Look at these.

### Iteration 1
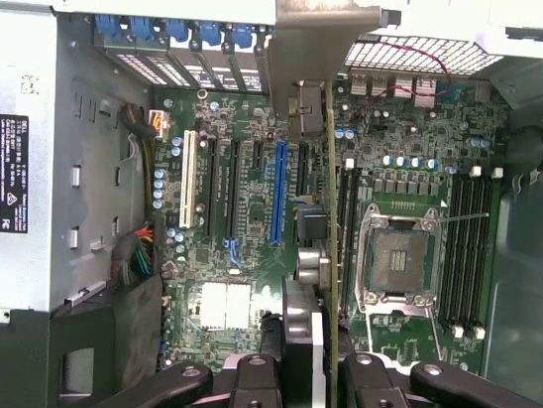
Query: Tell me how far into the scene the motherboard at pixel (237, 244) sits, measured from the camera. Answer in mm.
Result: Roughly 357mm from the viewpoint.
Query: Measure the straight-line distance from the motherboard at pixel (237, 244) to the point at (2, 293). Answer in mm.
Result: roughly 182mm

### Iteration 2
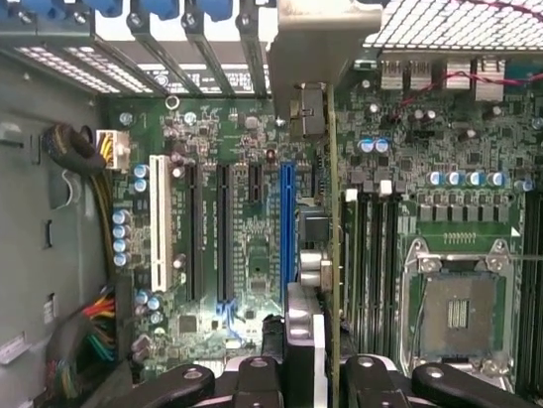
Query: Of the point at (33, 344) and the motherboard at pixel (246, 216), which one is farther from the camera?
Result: The motherboard at pixel (246, 216) is further away.
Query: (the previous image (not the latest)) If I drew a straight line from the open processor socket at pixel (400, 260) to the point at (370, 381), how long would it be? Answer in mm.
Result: About 280mm.
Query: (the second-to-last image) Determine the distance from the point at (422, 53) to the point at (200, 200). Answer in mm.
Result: Estimated: 217mm.
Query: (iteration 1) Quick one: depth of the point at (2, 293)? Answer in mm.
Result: That's 220mm.
